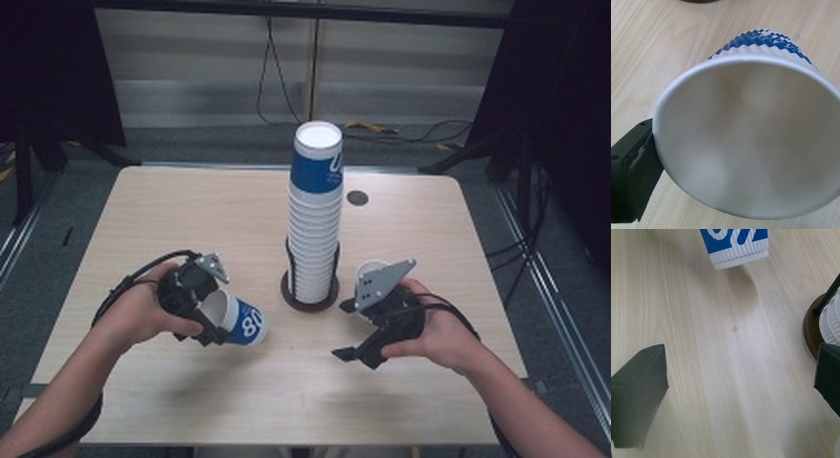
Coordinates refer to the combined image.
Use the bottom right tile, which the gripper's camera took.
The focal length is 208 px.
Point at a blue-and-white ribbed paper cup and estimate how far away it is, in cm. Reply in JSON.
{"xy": [734, 245], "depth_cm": 18.5}
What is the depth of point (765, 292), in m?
0.242
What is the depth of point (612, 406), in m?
0.065
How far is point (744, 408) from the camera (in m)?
0.187
